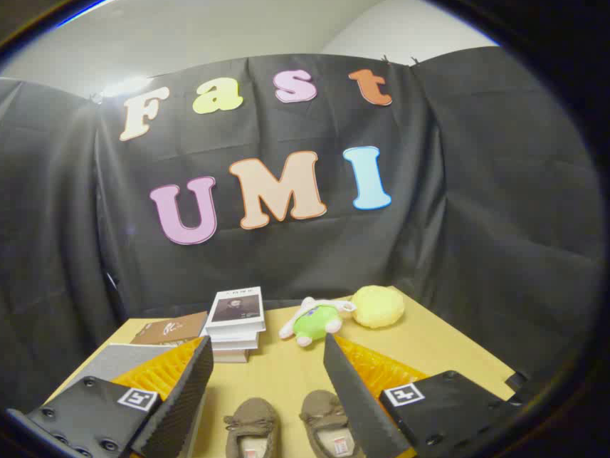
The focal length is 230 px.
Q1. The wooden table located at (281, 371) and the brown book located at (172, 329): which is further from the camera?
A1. The brown book

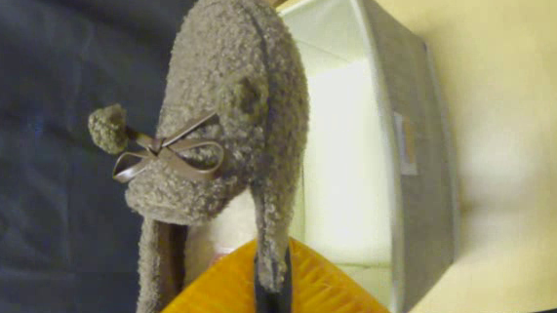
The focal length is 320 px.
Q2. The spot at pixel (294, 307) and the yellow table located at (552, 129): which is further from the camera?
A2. The yellow table located at (552, 129)

